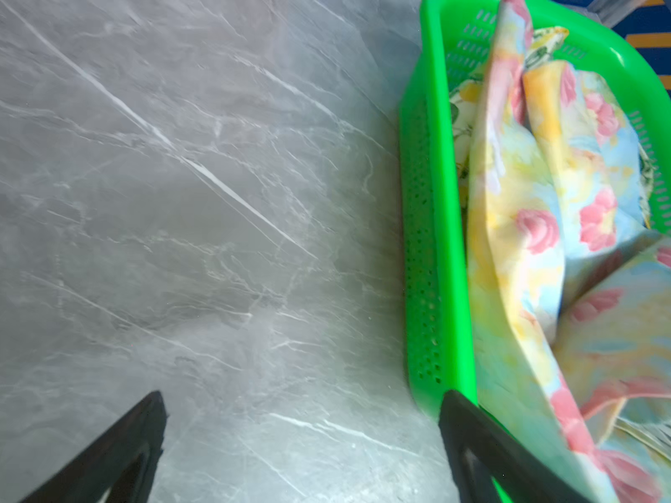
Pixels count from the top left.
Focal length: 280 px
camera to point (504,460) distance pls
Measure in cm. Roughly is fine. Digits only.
8

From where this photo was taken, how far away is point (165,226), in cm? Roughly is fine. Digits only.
20

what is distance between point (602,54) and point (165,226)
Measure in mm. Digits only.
437

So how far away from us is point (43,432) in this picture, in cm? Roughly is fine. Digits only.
15

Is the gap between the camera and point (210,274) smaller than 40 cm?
Yes.

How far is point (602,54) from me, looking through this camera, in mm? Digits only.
306

